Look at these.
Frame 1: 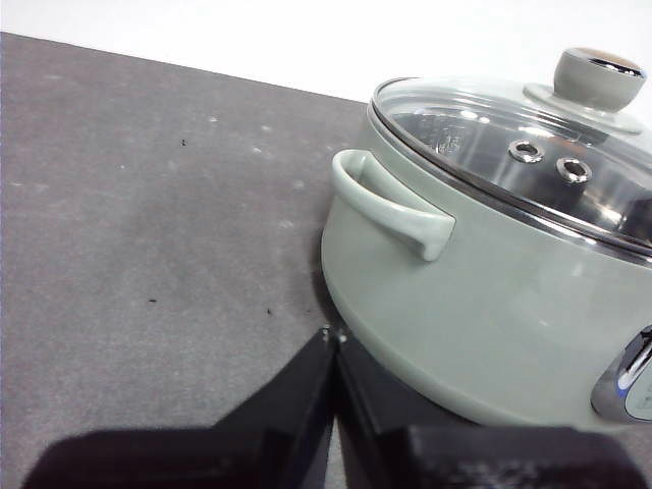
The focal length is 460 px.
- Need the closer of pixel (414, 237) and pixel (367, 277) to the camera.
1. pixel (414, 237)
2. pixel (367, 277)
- 1.
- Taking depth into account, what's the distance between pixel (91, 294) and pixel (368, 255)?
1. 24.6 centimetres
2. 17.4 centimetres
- 2.
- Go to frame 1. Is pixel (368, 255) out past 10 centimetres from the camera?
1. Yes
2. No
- 1.
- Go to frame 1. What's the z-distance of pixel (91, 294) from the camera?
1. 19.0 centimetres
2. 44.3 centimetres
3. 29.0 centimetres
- 3.
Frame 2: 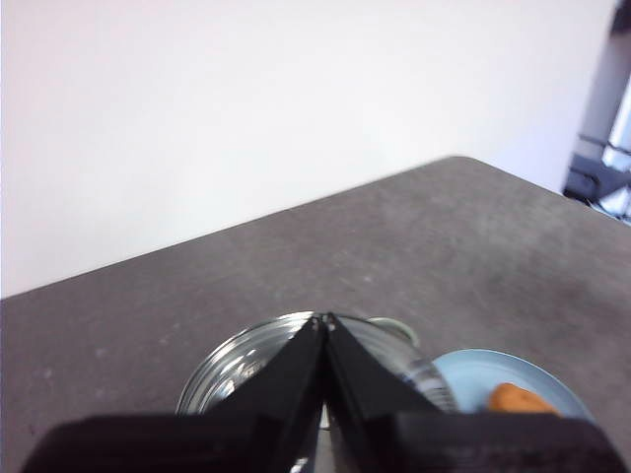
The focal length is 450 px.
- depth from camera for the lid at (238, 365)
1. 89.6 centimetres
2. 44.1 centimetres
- 2.
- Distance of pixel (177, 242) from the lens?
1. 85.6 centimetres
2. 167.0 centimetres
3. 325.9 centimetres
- 1.
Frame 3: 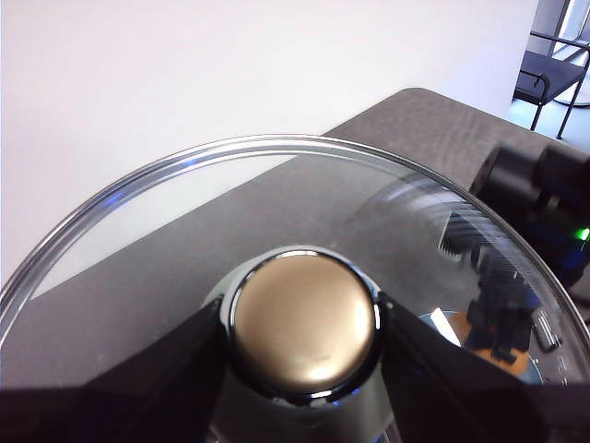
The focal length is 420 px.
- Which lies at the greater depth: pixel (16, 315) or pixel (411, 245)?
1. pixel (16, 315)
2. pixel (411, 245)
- 2.
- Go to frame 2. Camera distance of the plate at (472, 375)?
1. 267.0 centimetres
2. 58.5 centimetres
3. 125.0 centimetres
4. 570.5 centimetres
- 2.
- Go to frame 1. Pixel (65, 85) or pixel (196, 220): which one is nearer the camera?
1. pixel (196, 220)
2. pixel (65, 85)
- 1.
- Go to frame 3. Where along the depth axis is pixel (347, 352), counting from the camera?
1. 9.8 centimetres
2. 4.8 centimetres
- 1.
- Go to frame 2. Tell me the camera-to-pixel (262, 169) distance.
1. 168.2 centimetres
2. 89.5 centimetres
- 2.
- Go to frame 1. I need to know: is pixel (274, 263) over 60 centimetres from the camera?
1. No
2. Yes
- 1.
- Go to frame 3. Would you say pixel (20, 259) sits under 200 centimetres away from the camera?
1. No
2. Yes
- 2.
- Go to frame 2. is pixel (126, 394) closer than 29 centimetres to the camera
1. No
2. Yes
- 1.
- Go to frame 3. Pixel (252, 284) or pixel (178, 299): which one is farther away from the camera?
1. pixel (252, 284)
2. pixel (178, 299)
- 2.
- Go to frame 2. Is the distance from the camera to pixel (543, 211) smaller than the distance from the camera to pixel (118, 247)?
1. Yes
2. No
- 2.
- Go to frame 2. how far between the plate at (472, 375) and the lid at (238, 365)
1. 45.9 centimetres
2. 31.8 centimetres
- 2.
